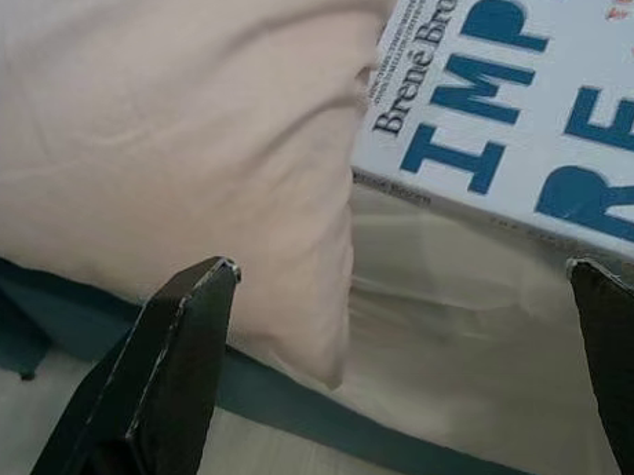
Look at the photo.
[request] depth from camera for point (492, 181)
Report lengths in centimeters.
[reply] 23.6 cm
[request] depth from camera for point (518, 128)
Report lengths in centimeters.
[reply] 23.9 cm
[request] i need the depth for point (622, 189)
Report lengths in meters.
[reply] 0.218 m
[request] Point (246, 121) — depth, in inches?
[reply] 7.2 in
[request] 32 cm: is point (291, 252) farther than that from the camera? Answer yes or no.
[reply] no
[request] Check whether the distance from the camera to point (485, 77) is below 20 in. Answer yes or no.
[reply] yes
